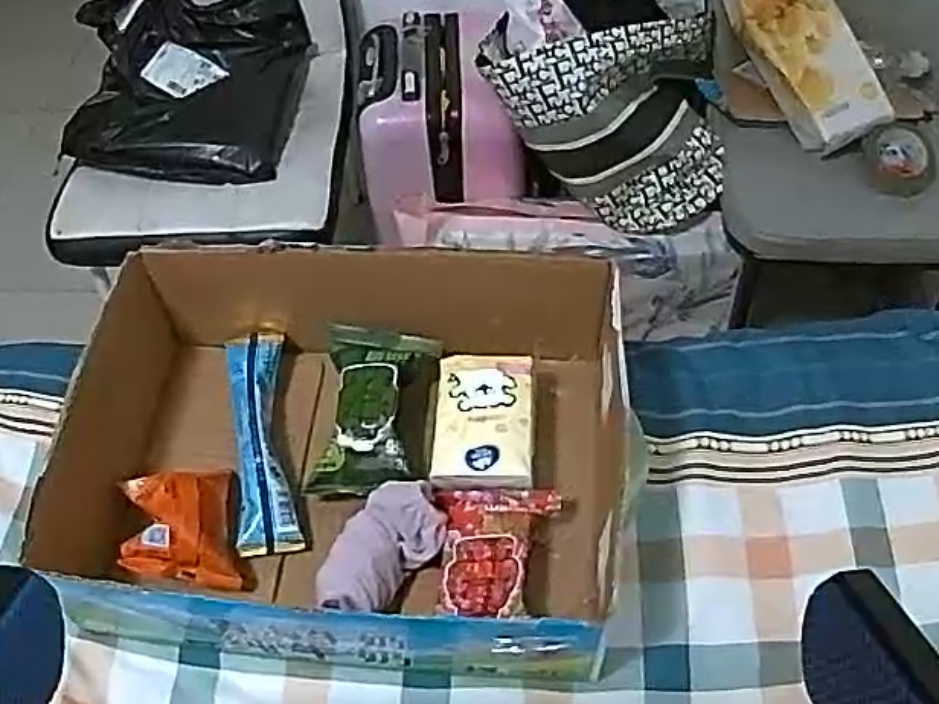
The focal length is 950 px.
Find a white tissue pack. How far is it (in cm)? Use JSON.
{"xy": [483, 422], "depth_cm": 57.8}
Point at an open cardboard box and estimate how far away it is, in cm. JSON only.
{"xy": [95, 407], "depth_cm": 57.3}
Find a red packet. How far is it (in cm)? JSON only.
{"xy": [491, 555], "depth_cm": 53.7}
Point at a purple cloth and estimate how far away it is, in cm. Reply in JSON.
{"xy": [380, 544], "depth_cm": 54.1}
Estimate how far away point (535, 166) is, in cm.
132.7
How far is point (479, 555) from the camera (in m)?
0.538
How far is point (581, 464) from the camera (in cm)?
60.2
